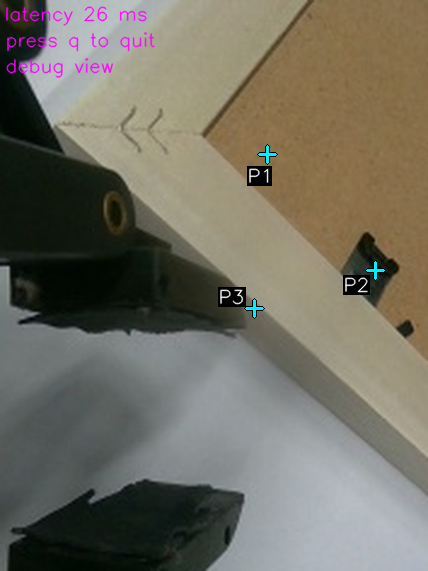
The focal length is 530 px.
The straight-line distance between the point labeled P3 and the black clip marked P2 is 5 centimeters.
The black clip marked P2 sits 14 centimeters from the camera.
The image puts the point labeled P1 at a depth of 12 centimeters.
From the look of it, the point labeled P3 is 10 centimeters from the camera.
